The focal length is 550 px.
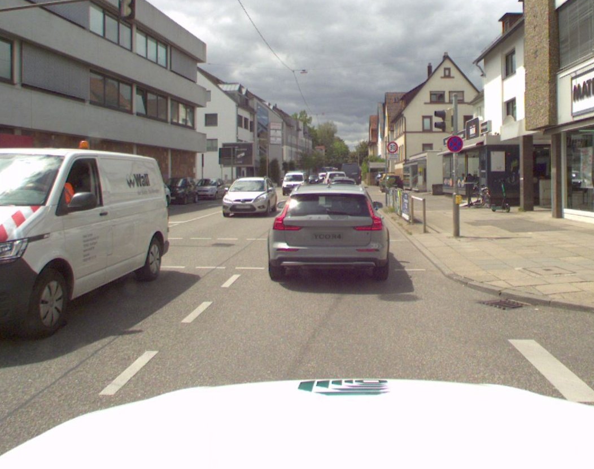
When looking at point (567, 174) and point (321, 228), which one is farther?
point (567, 174)

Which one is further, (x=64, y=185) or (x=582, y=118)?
(x=582, y=118)

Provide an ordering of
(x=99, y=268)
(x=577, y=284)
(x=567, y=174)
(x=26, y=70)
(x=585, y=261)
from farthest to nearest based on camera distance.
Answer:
(x=26, y=70), (x=567, y=174), (x=585, y=261), (x=577, y=284), (x=99, y=268)

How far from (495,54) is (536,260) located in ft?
84.3

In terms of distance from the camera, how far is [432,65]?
2422 inches

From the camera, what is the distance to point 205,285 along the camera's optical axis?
318 inches

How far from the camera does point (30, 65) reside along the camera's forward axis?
23.7m

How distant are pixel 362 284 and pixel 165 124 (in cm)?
3072

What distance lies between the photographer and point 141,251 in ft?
26.6

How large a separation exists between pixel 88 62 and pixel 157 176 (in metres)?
21.2

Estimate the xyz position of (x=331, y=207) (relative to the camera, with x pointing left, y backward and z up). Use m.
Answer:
(-0.62, -9.40, 0.48)

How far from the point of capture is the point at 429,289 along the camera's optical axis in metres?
7.76

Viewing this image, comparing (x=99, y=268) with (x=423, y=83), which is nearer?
(x=99, y=268)

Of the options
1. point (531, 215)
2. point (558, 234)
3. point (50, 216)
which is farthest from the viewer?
point (531, 215)

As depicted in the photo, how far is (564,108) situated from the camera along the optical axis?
15.3m

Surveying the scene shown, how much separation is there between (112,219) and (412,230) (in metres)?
9.65

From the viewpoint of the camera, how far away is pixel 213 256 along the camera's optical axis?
10944 mm

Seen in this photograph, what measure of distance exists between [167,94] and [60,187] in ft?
107

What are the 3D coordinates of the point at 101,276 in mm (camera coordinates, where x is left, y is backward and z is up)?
(2323, -6874, -471)

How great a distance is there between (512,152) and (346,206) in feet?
55.1

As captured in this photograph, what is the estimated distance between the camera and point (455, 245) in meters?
11.6

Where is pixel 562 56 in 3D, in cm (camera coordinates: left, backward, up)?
(-800, -1545, 527)

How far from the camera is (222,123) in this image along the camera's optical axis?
70.1m
